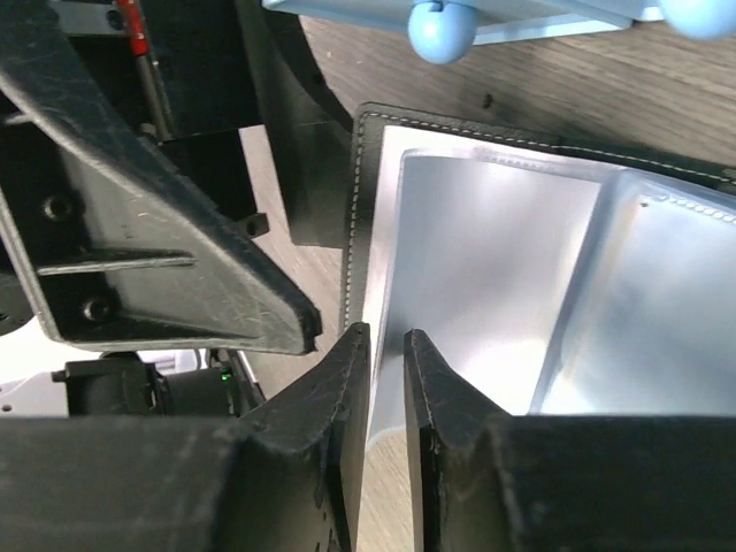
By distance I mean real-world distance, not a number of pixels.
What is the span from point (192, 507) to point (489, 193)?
11.2 cm

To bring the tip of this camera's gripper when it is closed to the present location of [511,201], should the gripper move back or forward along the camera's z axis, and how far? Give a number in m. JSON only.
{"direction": "back", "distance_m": 0.021}

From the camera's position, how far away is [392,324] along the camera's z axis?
0.139 m

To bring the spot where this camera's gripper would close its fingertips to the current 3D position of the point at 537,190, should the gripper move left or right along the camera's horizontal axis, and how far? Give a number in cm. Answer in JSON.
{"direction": "right", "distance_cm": 3.9}

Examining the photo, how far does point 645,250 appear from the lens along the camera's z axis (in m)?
0.119

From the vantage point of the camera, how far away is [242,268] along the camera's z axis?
117 mm

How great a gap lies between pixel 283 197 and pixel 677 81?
0.141m

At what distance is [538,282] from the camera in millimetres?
137

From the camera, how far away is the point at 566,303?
138 mm

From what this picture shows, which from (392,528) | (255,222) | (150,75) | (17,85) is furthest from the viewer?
(392,528)

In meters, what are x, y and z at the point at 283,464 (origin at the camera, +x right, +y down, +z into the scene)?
(-0.008, 0.017, 0.045)

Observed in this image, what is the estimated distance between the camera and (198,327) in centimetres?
13.6

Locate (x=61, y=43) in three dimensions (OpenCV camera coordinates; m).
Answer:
(-0.076, -0.058, 0.127)

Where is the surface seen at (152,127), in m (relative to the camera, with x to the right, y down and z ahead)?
(-0.074, -0.051, 0.174)

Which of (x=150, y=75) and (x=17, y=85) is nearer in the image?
(x=17, y=85)

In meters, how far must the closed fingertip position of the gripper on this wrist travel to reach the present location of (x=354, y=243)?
0.029

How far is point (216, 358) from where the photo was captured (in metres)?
0.522

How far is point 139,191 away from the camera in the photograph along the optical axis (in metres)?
0.121

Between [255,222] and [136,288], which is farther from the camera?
[255,222]

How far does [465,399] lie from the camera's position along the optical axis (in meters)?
0.086

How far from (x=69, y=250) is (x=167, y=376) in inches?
14.05

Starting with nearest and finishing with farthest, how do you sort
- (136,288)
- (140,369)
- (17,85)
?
(17,85)
(136,288)
(140,369)

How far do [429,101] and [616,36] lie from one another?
0.281 feet

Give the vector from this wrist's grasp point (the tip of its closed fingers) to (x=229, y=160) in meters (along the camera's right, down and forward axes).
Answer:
(-0.061, -0.064, 0.053)

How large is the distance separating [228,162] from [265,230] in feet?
0.110

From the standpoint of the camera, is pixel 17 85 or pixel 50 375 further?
pixel 50 375

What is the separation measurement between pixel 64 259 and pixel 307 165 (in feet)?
0.284
